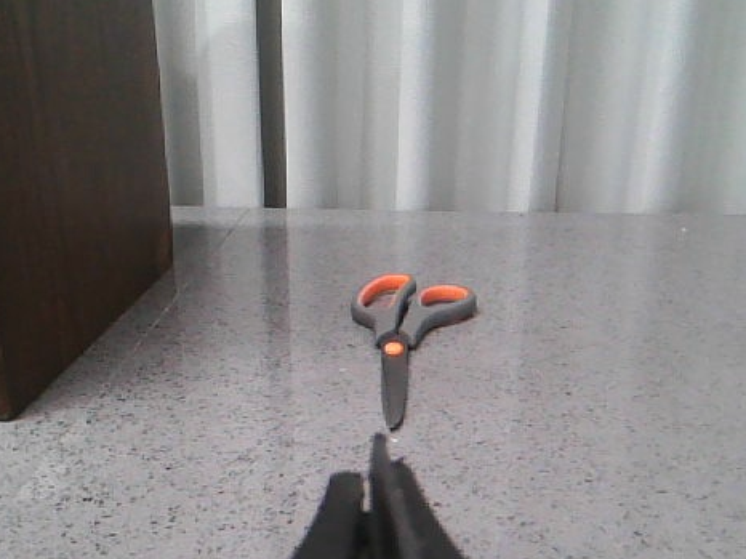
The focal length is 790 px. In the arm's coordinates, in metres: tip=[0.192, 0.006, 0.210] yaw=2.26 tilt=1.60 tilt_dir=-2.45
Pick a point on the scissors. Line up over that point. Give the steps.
Scissors: pixel (402, 337)
Going straight down, the gripper lands: below the image
Error right in the image ~ 0.014 m
Error up in the image ~ 0.320 m
Image right, in the arm's axes = (cos(yaw), sin(yaw)) = (cos(2.26), sin(2.26)) = (-0.636, 0.772)
Image up, in the arm's axes = (-sin(yaw), cos(yaw)) = (-0.772, -0.636)
Move = error right * image right + error up * image up = 0.014 * (-0.636, 0.772) + 0.320 * (-0.772, -0.636) = (-0.256, -0.193) m
Goal = tip + move = (0.192, 0.006) + (-0.256, -0.193) = (-0.064, -0.187) m
Length of the move = sqrt((-0.256)**2 + (-0.193)**2) = 0.321 m
Lined up already (within 0.02 m)? 0.321 >= 0.02, so no
